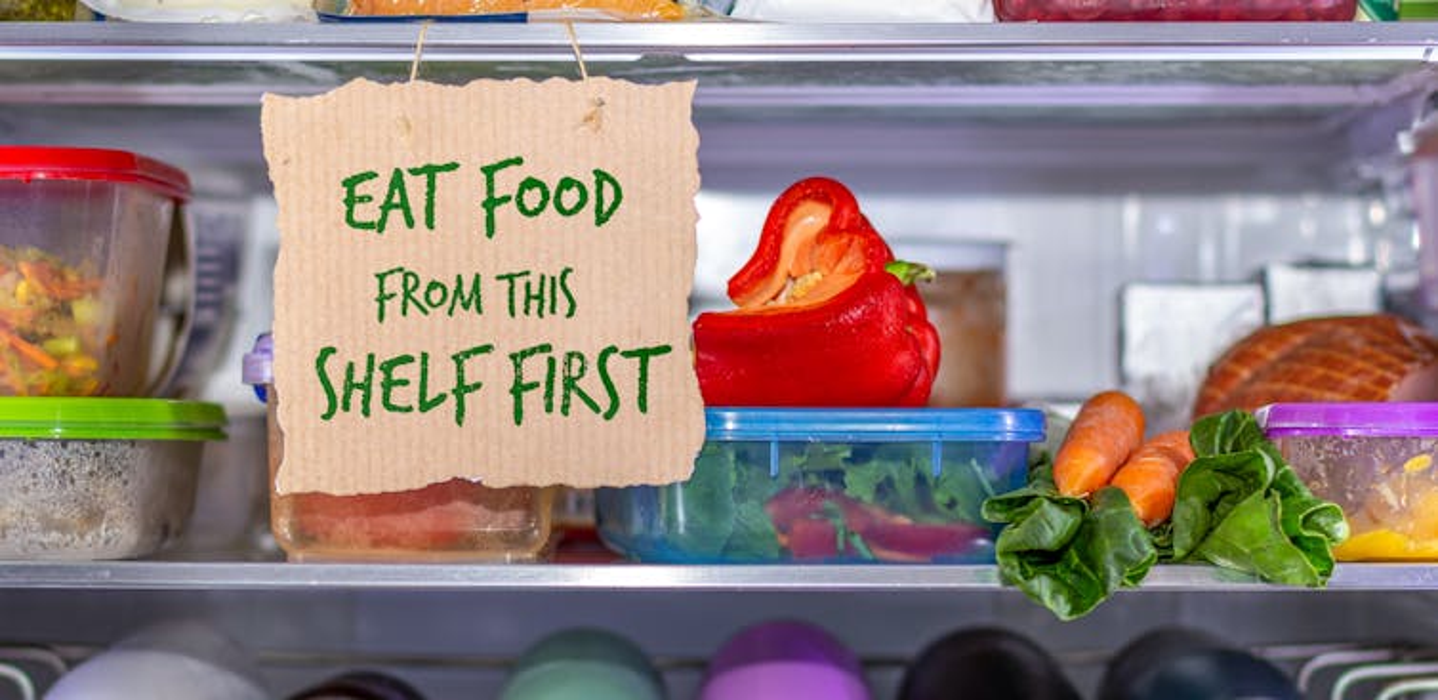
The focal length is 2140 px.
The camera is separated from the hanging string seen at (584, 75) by 808 mm.
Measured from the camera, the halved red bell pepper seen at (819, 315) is 830 mm away.
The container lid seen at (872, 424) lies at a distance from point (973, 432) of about 39 mm.
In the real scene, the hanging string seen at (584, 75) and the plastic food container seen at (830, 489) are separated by 184 mm, point to point.
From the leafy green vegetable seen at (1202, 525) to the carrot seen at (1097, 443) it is 59 mm.
